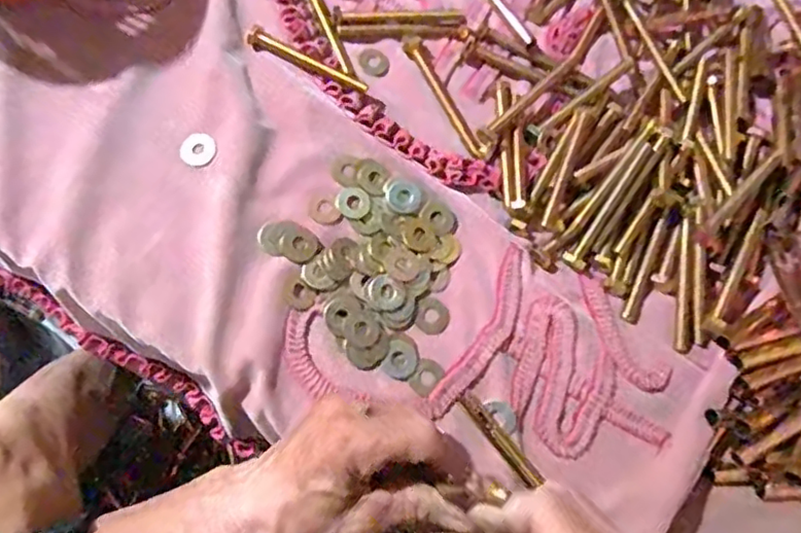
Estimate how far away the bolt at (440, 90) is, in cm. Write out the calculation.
Edge pixels: (407, 37), (485, 159)
Actual size ≈ 11.3 cm
Apparent size = sqrt((485 - 407)^2 + (159 - 37)^2) = 145 px
Focal length ≈ 630 px
Depth = focal length * actual size / apparent size = 630 * 11.3 / 145 = 49.1 cm
